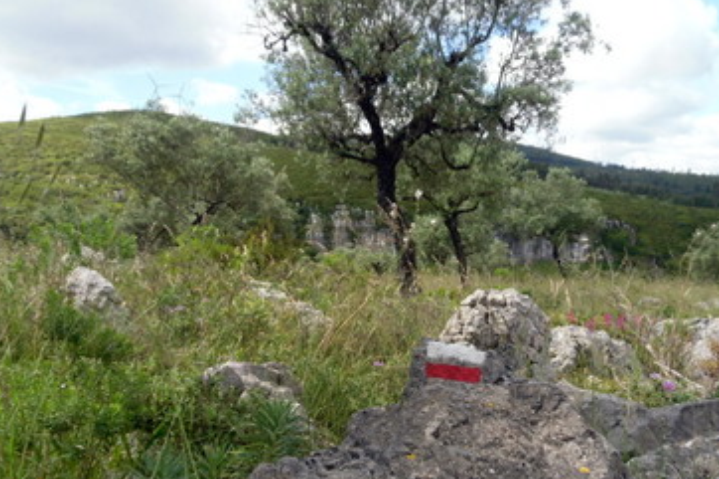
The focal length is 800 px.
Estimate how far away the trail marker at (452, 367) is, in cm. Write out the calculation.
Opposite edges: (408, 374), (507, 366)
Actual size parallel to the image plane ~ 28.2 cm
Size in pixels = sqrt((507 - 408)**2 + (374 - 366)**2) = 99 px
Distance from the camera = focal length * actual size / size in pixels = 800 * 28.2 / 99 = 227.9 cm
